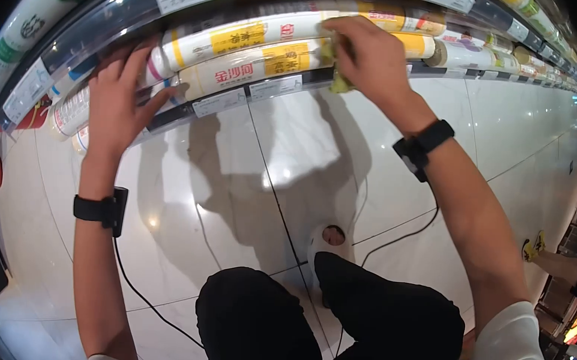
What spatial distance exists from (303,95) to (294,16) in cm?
31.7

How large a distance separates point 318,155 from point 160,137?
1.360 ft

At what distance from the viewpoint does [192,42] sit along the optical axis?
24.1 centimetres

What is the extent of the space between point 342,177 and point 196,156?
0.387 metres

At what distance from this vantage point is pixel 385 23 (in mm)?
293

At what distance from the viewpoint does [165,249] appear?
1.826 ft

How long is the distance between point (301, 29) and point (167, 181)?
1.546 feet

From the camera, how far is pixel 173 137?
1.721 feet

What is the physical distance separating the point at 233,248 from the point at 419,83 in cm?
79.5

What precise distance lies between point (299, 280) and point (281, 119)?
1.507ft

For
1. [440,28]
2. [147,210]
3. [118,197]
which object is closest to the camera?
[118,197]

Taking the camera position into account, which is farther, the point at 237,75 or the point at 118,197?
the point at 237,75

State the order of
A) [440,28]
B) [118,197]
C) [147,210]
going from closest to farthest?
[118,197] < [440,28] < [147,210]

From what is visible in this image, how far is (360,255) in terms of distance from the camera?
667 millimetres

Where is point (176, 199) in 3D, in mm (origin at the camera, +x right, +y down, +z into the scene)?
(-291, 46, 547)

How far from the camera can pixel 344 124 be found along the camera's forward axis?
23.31 inches

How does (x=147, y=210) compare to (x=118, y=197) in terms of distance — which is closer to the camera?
(x=118, y=197)

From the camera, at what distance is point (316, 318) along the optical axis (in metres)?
0.670

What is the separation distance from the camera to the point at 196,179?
0.550m

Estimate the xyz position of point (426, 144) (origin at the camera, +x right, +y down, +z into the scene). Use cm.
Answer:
(14.8, -4.2, 21.4)

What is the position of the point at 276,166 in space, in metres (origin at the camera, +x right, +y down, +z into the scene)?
(-0.031, -0.033, 0.582)

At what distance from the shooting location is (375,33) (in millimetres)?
205
